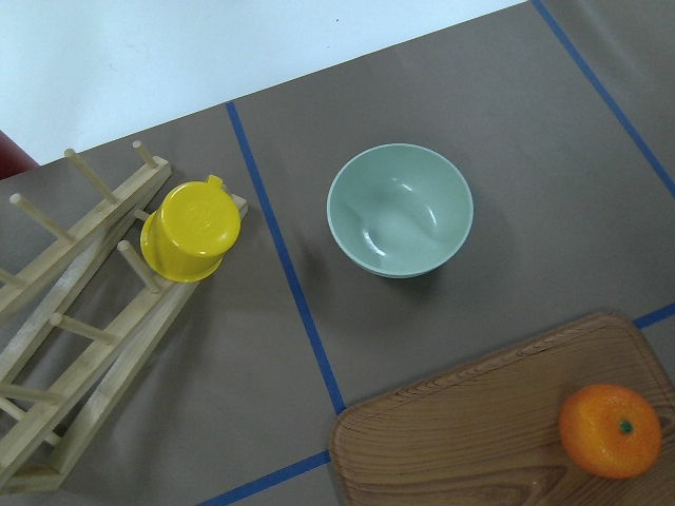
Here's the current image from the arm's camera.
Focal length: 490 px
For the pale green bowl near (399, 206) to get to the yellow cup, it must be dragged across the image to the left.
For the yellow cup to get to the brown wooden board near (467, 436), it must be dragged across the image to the right.
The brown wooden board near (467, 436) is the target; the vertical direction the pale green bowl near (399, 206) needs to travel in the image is down.
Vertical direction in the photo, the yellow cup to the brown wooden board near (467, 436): down.
